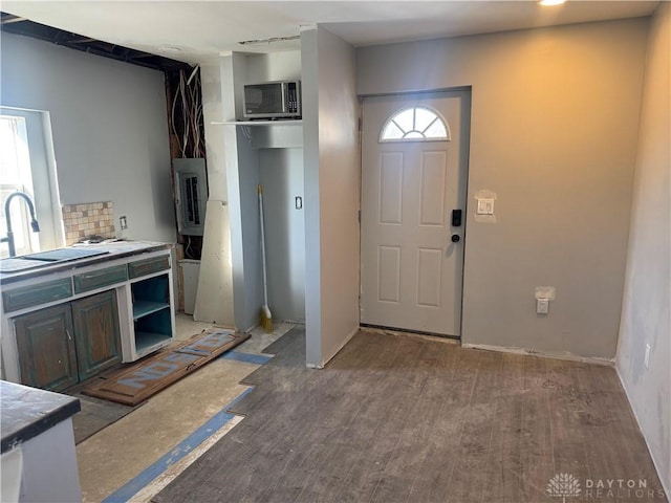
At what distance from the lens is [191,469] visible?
2.28 m

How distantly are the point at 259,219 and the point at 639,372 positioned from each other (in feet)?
10.5

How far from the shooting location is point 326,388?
3127mm

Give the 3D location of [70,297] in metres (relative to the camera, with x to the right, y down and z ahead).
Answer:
(-1.78, 0.31, 3.00)

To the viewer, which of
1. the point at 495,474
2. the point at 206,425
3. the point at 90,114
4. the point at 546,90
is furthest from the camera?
the point at 90,114

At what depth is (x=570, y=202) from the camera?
10.9 feet

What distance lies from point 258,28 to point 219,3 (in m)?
0.57

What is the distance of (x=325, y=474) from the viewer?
224 centimetres

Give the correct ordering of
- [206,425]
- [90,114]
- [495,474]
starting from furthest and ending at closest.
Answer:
[90,114]
[206,425]
[495,474]

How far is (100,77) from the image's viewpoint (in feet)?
12.7

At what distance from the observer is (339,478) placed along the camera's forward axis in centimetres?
221

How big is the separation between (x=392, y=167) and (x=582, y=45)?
1.61 m

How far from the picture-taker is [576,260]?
3.37m

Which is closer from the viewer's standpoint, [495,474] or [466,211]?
[495,474]

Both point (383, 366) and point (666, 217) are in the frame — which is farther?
point (383, 366)

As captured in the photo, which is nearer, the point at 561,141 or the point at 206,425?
the point at 206,425

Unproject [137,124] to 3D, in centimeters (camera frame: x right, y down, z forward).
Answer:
(-190, -122, 429)

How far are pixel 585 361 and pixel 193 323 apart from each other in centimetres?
355

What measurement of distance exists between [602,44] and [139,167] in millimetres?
3998

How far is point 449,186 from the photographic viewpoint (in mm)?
3730

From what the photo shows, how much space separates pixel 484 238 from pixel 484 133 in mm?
816

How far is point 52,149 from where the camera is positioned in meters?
3.53

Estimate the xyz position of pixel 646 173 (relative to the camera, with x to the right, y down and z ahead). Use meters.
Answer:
(1.98, -0.50, 2.85)
